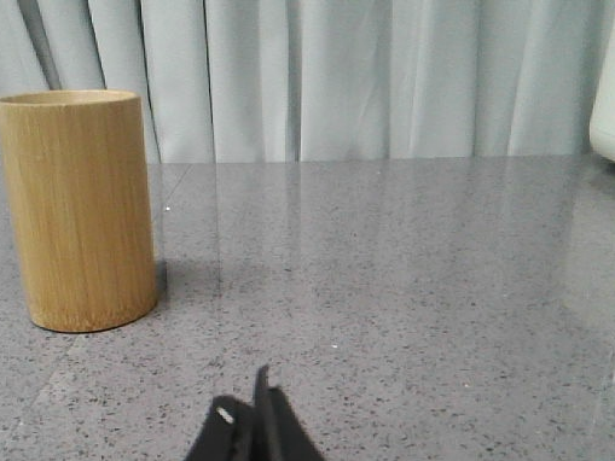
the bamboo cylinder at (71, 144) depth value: 309 millimetres
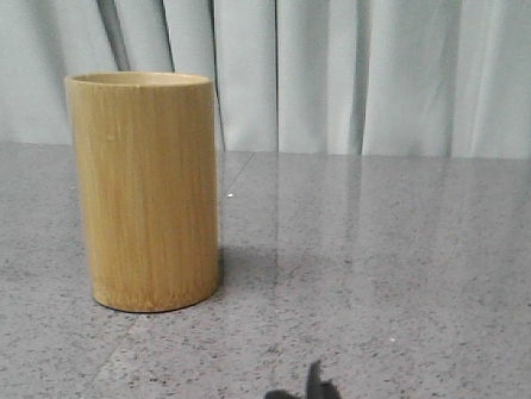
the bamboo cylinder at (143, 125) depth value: 308 millimetres
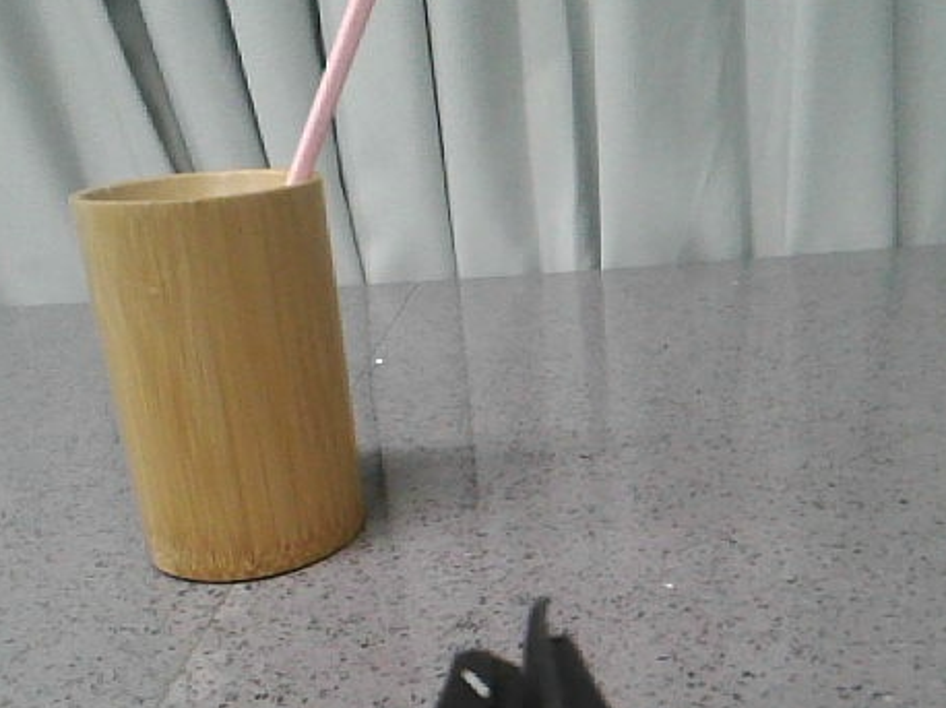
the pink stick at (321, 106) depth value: 344 millimetres
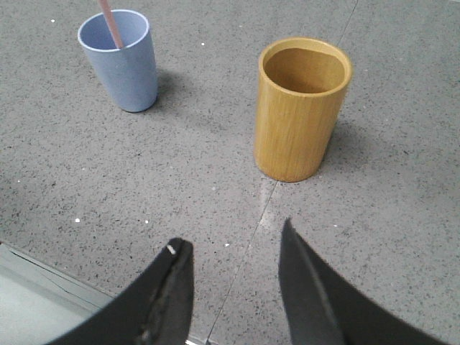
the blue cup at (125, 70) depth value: 394 millimetres
